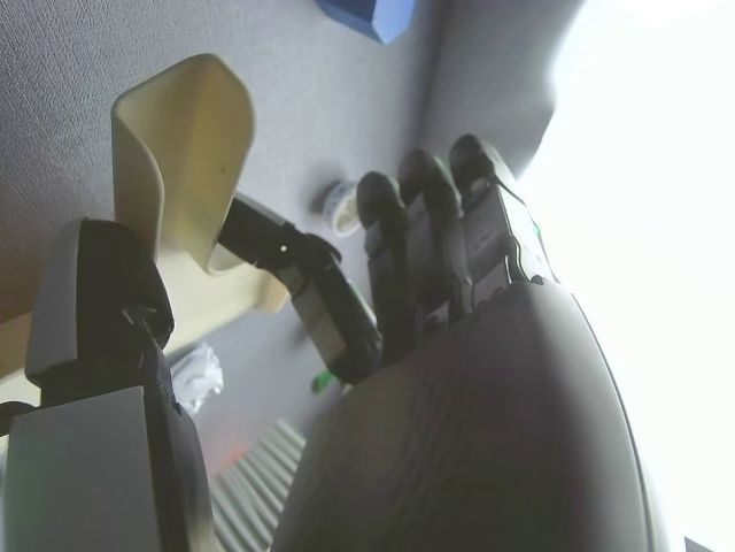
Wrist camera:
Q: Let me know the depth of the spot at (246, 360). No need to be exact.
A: Roughly 30cm from the viewpoint.
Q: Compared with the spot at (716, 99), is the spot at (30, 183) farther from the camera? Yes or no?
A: No
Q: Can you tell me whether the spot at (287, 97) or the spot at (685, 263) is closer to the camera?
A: It looks like the spot at (287, 97) is nearer.
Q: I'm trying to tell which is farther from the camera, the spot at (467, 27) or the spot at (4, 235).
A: Probably the spot at (467, 27).
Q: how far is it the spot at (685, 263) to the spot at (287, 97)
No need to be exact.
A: My estimate is 36cm.
